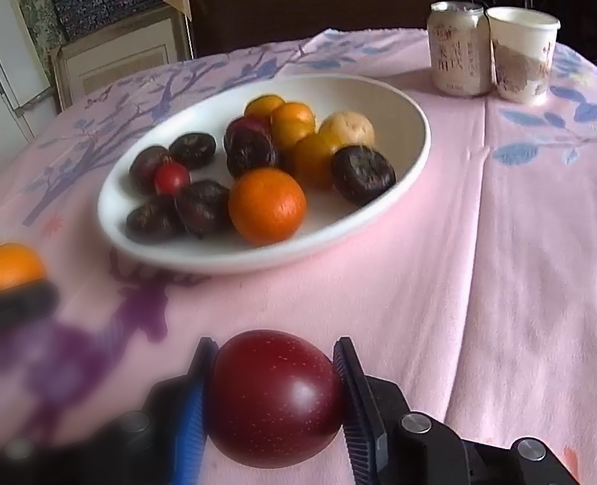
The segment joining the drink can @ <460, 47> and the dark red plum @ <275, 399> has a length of 357 mm.
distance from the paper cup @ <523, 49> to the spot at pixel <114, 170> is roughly 377 mm
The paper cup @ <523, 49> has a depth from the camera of 281 mm.
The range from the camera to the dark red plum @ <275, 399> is 89 mm.
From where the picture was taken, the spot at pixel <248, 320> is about 213 mm away.
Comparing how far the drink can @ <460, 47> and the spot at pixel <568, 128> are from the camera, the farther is the drink can @ <460, 47>.
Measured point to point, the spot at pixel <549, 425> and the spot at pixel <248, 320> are 163 mm apart.
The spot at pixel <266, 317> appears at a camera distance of 213 mm.
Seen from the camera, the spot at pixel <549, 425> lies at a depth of 131 mm.
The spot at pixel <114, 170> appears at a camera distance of 308 mm.
